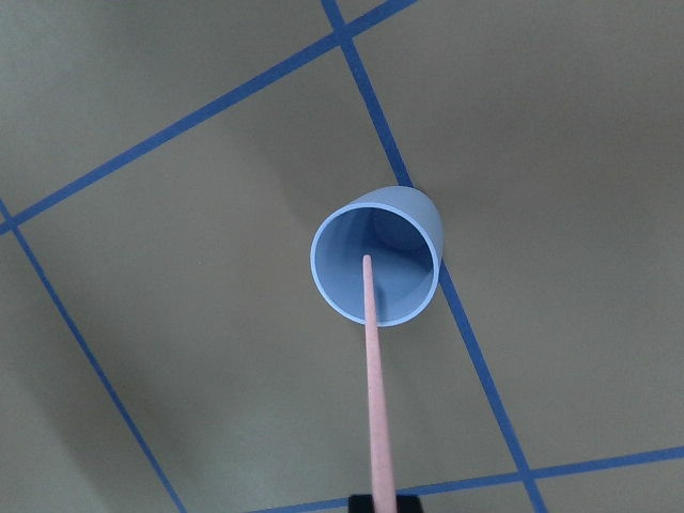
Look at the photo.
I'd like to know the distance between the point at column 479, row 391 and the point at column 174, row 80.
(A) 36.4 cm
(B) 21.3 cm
A
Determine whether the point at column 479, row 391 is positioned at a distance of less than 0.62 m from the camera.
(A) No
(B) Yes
B
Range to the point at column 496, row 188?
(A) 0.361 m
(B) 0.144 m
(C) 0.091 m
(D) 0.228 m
A
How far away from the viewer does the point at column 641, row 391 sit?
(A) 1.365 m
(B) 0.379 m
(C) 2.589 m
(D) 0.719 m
B
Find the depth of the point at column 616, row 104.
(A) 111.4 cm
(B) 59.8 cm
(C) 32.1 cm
C
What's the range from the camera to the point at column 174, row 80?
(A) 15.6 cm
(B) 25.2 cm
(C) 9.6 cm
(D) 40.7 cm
D
